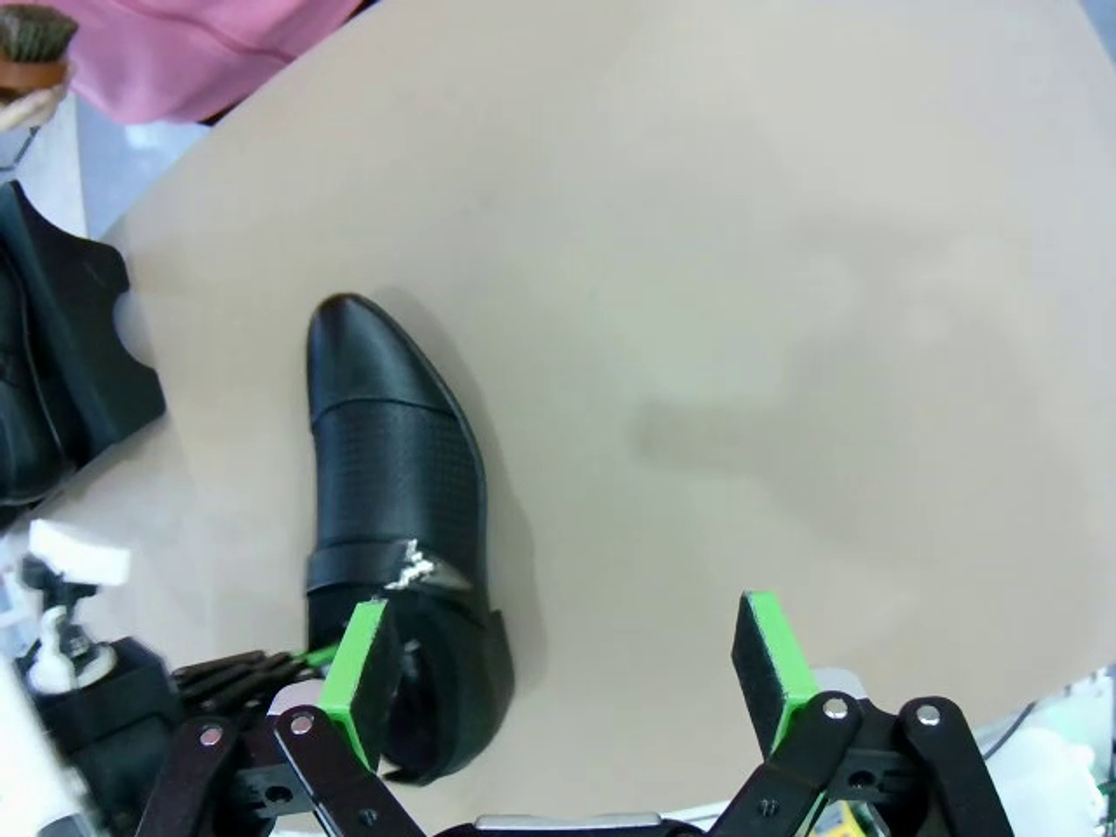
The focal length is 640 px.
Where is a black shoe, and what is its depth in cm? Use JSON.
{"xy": [398, 525], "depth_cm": 32.6}
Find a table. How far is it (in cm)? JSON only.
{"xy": [785, 314], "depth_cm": 32.0}
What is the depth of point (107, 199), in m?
1.648
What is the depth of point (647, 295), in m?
0.340
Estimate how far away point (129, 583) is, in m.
0.510
